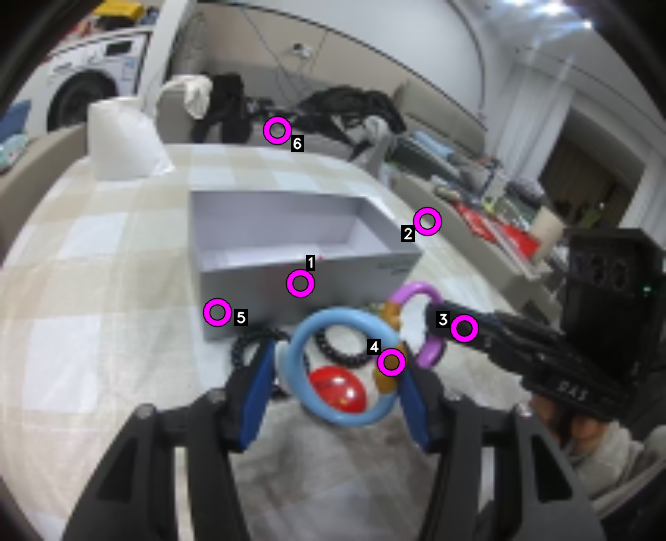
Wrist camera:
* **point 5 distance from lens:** 0.141 m
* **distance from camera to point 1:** 0.161 m
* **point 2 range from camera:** 0.501 m
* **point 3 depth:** 0.125 m
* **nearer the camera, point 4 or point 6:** Point 4
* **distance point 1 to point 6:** 1.250 m
